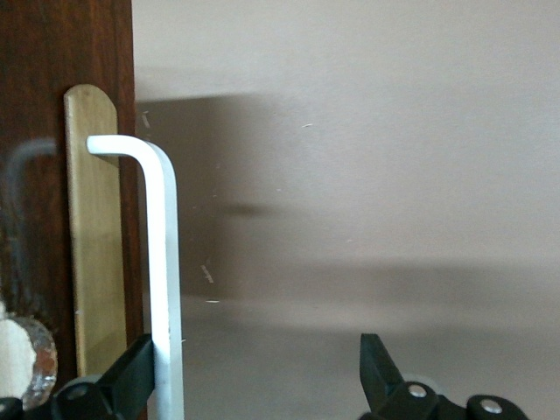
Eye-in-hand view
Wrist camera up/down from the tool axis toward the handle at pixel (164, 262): up
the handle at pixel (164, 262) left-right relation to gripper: left
